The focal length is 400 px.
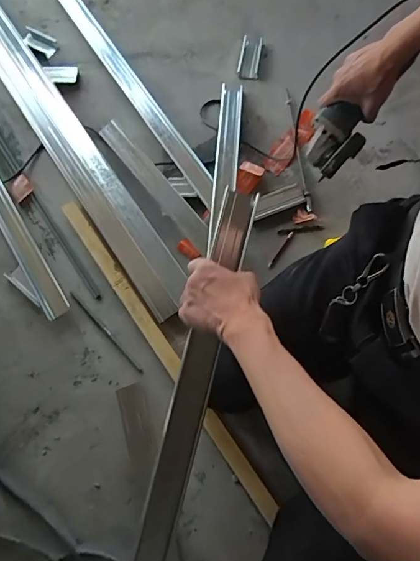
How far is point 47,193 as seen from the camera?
0.889 m

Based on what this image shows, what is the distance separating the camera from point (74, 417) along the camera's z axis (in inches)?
29.83

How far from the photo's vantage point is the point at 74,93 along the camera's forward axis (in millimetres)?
996

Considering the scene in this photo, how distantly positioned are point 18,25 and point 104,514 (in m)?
1.201

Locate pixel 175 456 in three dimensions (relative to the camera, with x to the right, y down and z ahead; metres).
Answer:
(-0.047, 0.239, 0.540)

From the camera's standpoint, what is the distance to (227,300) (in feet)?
1.632

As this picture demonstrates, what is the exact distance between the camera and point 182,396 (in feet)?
1.790

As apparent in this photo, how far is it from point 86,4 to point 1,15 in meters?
0.231

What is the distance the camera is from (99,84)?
1.002 meters

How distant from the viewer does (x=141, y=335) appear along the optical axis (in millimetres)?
793

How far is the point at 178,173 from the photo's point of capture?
89.2cm

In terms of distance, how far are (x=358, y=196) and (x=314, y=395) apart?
22.87 inches

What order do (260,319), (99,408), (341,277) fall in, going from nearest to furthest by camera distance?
(260,319) → (341,277) → (99,408)

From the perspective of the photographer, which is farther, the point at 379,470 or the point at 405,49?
the point at 405,49

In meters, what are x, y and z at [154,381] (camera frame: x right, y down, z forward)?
(-0.104, 0.188, 0.742)

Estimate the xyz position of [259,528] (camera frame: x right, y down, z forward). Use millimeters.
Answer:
(86, 432, 693)

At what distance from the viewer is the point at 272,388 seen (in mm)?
413

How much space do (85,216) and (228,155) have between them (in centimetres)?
34.2

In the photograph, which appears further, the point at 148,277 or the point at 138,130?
the point at 138,130

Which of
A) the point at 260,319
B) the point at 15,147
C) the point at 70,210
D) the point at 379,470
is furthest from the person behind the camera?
the point at 15,147

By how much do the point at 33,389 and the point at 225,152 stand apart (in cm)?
63.7

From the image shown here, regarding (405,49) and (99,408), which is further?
(99,408)

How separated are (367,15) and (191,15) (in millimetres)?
454
